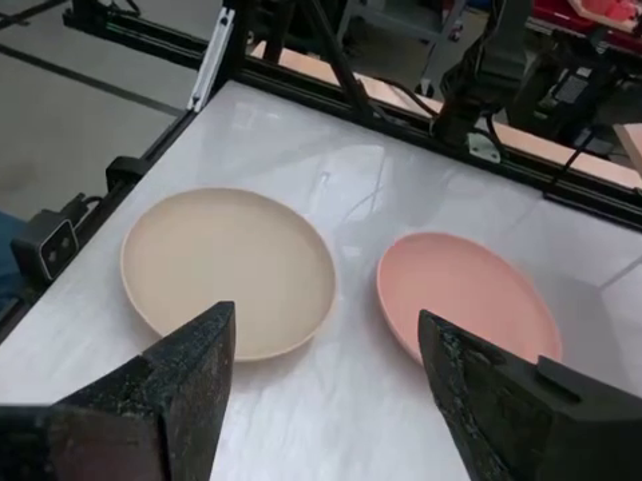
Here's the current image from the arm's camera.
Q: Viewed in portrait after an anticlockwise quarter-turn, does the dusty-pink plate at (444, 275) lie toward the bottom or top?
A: top
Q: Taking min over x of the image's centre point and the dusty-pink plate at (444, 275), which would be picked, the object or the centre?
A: the centre
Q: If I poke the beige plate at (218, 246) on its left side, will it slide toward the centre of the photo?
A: yes
